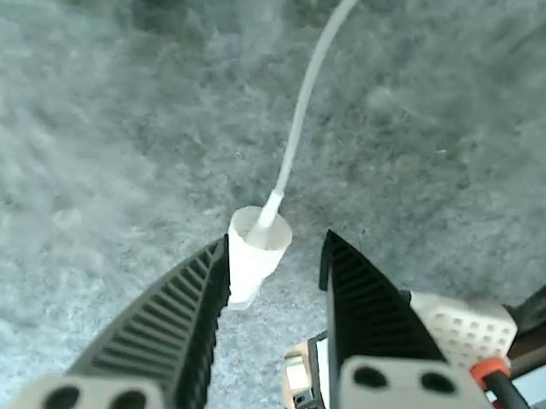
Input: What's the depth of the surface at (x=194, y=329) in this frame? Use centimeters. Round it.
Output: 9 cm
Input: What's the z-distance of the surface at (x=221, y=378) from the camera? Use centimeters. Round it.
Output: 22 cm
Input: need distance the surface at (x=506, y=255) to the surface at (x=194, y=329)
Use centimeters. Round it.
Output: 16 cm
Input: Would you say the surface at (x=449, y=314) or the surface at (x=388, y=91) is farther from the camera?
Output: The surface at (x=449, y=314)
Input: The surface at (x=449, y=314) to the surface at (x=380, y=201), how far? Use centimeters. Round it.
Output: 6 cm
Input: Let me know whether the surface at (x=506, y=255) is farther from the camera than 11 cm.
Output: Yes
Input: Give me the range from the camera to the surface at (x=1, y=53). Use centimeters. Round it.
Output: 12 cm
